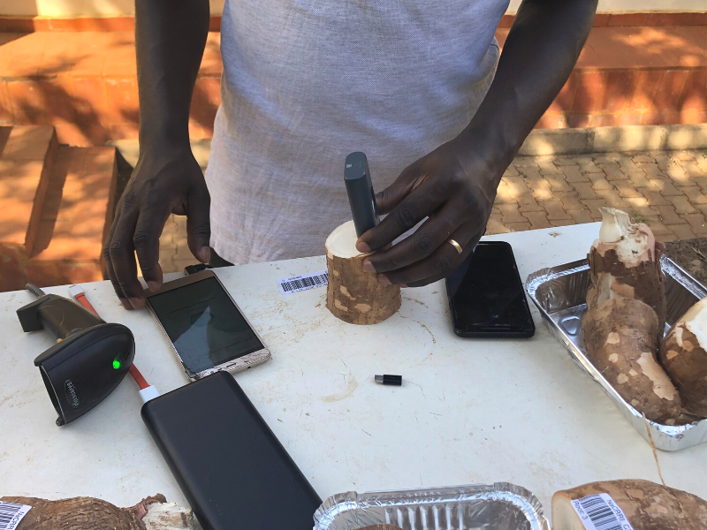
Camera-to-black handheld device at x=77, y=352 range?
0.779 m.
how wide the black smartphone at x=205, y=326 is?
0.083 m.
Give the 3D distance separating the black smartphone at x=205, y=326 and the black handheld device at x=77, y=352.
0.142 m.
